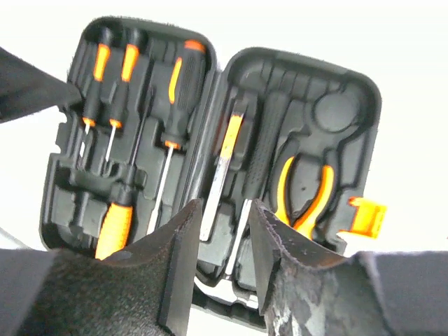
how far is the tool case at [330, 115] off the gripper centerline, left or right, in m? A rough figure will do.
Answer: 0.10 metres right or so.
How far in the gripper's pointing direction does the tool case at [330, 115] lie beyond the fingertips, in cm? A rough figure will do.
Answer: That'd be 12 centimetres.
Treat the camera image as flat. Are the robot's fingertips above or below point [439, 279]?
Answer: The robot's fingertips appear above point [439, 279] in the camera image.
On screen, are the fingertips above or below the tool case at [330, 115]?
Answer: In the photo, the fingertips are below the tool case at [330, 115].
